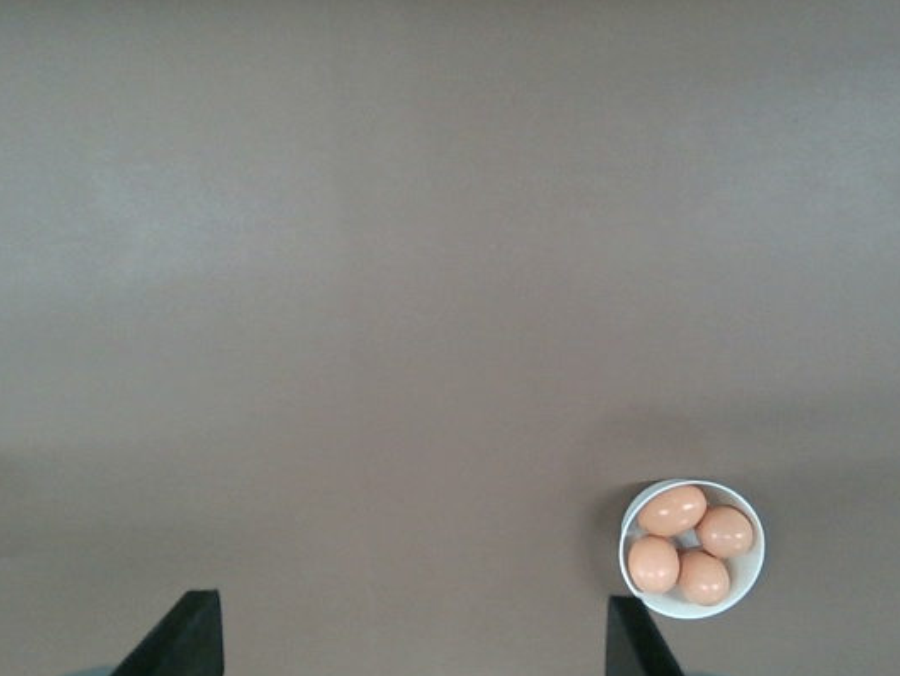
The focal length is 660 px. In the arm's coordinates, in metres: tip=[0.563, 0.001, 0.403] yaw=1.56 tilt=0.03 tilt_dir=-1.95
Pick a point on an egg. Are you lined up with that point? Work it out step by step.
Egg: at (671, 512)
Spot straight below the gripper: (459, 389)
Offset right in the picture ≈ 0.173 m
Offset up in the picture ≈ -0.099 m
Picture right, in the arm's axes = (cos(yaw), sin(yaw)) = (cos(1.56), sin(1.56)) = (0.011, 1.000)
Picture up, in the arm's axes = (-sin(yaw), cos(yaw)) = (-1.000, 0.011)
Move = offset right · picture right + offset up · picture up = 0.173 · (0.011, 1.000) + (-0.099) · (-1.000, 0.011) = (0.101, 0.172) m
Goal = tip + move = (0.563, 0.001) + (0.101, 0.172) = (0.664, 0.173) m
Distance to move = √(0.101² + 0.172²) = 0.199 m
Lined up (within 0.02 m)? 0.199 ≥ 0.02, so no
